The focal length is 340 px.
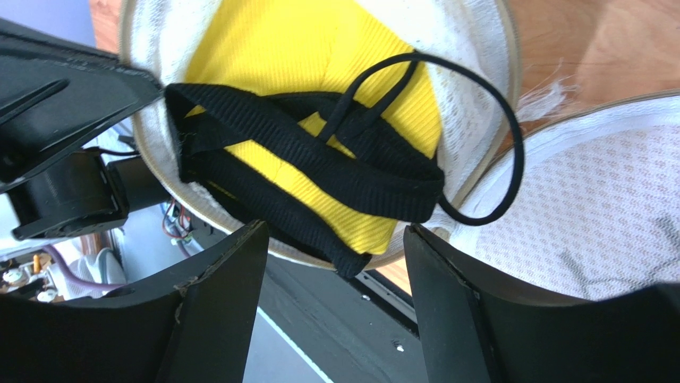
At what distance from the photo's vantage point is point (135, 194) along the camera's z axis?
379 millimetres

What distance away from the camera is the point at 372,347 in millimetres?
270

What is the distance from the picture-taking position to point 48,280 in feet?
3.78

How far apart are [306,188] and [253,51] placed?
0.06 m

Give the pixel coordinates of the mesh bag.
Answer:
(478, 48)

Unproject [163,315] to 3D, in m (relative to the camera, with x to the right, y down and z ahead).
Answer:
(-0.032, 0.023, 0.064)

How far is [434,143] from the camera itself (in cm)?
12.8

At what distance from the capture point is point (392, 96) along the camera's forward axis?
124 millimetres

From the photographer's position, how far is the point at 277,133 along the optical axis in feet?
0.46

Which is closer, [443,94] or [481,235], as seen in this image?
[443,94]

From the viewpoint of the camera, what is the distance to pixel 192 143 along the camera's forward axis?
0.17 meters

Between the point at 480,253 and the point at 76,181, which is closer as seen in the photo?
the point at 480,253

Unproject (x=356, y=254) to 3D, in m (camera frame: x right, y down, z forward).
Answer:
(0.009, 0.027, 0.147)

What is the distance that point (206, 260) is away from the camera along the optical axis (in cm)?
9.9

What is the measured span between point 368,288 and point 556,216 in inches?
5.55

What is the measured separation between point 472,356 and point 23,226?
1.311ft

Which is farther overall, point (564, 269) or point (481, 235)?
point (481, 235)

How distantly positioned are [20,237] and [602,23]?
44.7cm
